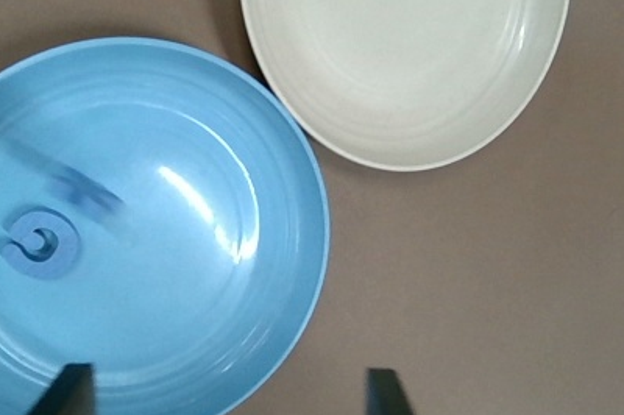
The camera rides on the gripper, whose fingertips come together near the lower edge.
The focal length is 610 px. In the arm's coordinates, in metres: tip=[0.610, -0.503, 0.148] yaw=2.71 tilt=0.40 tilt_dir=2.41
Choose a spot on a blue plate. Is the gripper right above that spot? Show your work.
Blue plate: pixel (116, 211)
Spot straight below the gripper: (136, 252)
Offset right in the picture ≈ -0.008 m
Offset up in the picture ≈ 0.023 m
Picture right, in the arm's axes = (cos(yaw), sin(yaw)) = (cos(2.71), sin(2.71)) = (-0.908, 0.418)
Picture up, in the arm's axes = (-sin(yaw), cos(yaw)) = (-0.418, -0.908)
Move = offset right × picture right + offset up × picture up = -0.008 × (-0.908, 0.418) + 0.023 × (-0.418, -0.908) = (-0.002, -0.024) m
Goal = tip + move = (0.610, -0.503) + (-0.002, -0.024) = (0.608, -0.527) m
Distance to move = √((-0.002)² + (-0.024)²) = 0.024 m
Lined up (within 0.02 m)? 0.024 ≥ 0.02, so no
